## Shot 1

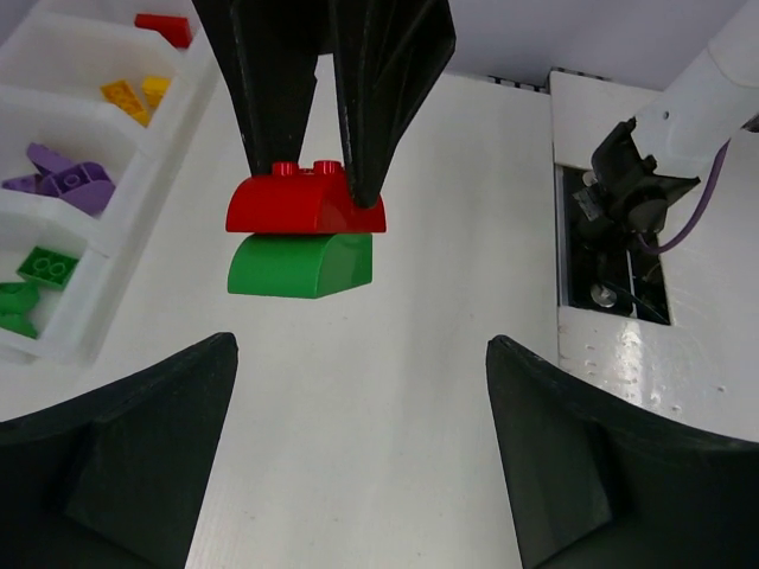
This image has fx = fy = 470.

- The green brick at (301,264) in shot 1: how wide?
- roughly 1.9 cm
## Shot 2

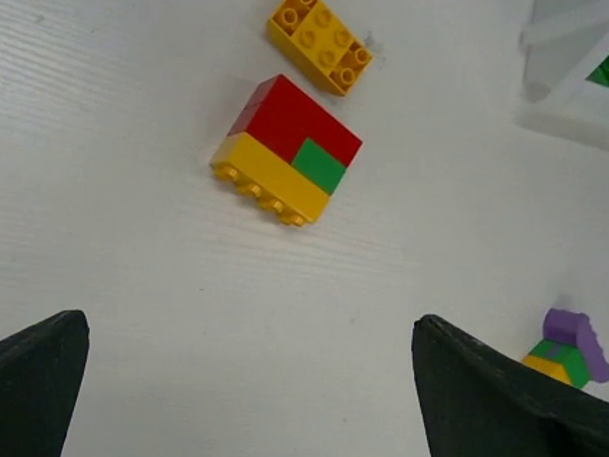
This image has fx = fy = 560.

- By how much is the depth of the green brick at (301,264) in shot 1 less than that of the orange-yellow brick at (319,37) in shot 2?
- 18.3 cm
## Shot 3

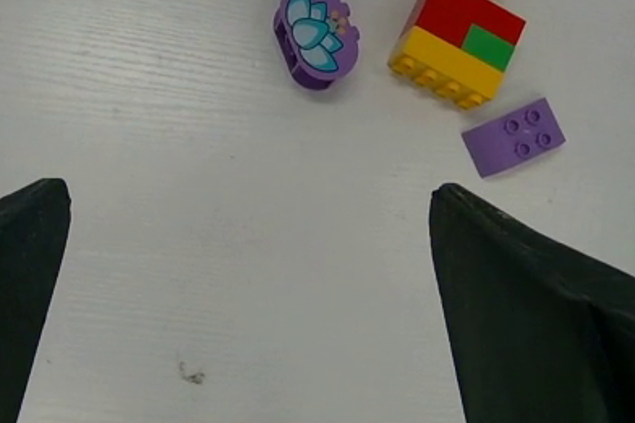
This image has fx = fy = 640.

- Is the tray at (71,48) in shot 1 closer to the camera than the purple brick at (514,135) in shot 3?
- no
